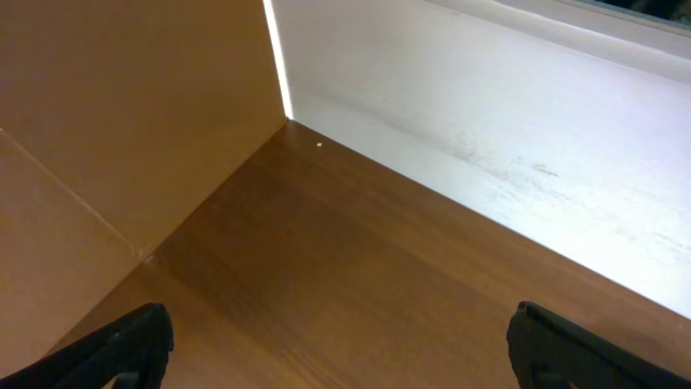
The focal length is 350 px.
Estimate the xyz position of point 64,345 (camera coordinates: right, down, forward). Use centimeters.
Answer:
(-45.1, 23.8, 55.3)

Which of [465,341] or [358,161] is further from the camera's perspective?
[358,161]

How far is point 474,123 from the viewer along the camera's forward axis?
54.9 cm

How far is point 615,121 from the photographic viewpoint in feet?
1.401

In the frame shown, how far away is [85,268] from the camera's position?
54.5 cm

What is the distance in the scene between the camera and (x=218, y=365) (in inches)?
21.14

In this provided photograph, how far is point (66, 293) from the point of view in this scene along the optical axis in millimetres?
537

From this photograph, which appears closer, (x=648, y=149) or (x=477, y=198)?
(x=648, y=149)

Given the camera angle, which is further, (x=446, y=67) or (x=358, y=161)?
(x=358, y=161)

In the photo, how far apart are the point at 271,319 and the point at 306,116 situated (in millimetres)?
438

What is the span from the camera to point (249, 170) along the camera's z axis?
0.747m

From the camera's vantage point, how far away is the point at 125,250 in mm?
595

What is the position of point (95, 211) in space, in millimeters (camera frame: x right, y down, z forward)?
(-376, 24, 518)

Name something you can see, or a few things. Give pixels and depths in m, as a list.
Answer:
- tan board (129,108): 0.497 m
- white wall (487,129): 0.542 m

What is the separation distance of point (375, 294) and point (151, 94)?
0.472 m

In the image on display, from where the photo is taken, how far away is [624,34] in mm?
362

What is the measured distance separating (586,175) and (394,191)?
0.331m

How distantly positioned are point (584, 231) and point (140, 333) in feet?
2.184
